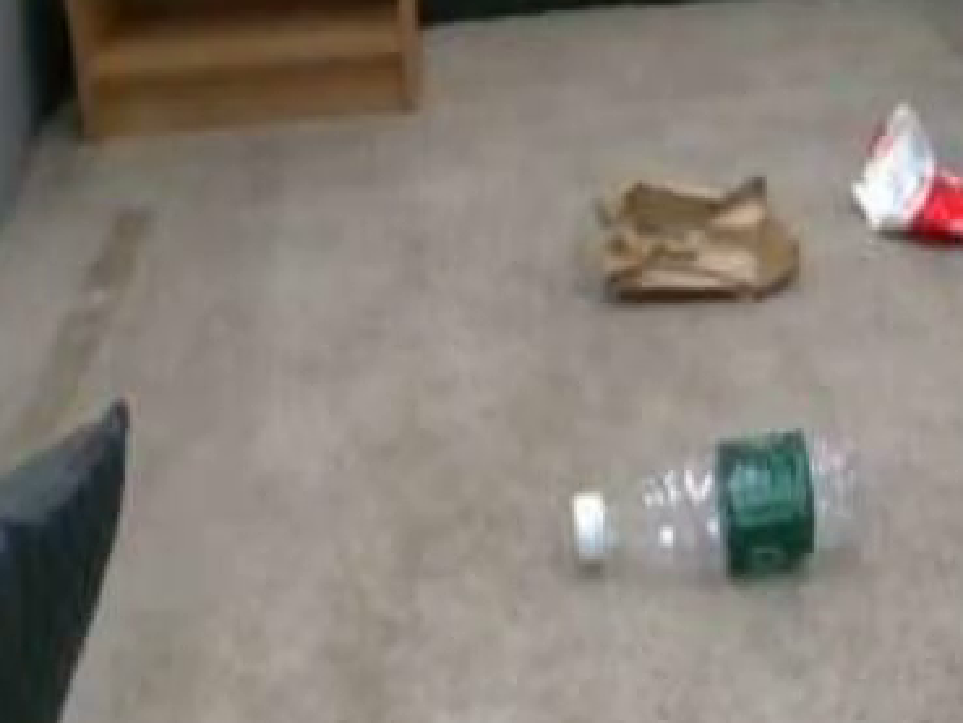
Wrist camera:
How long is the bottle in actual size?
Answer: 193 millimeters
